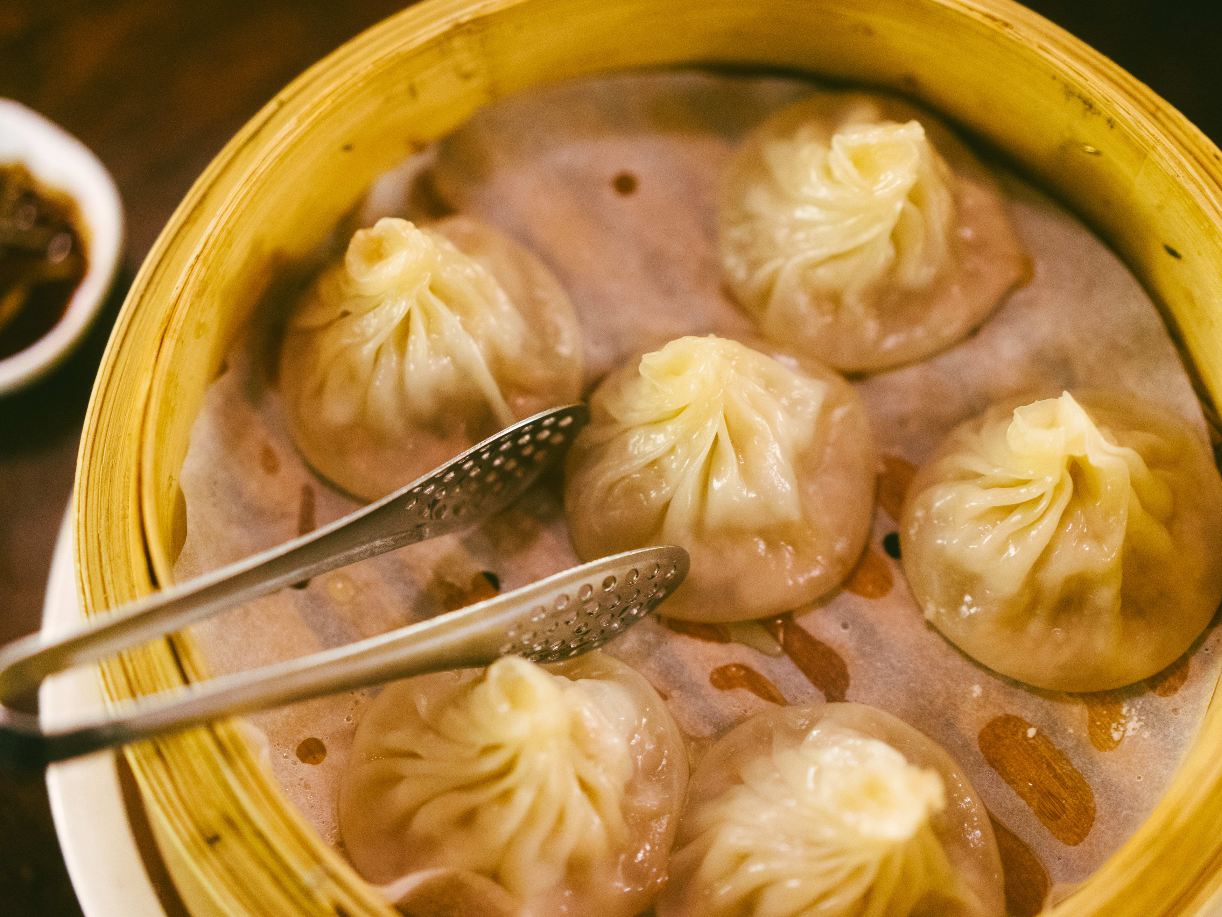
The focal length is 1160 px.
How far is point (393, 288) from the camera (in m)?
0.201
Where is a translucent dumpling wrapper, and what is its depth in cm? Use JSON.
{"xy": [726, 474], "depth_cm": 19.9}
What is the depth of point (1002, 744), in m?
0.192
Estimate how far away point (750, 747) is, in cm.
18.8
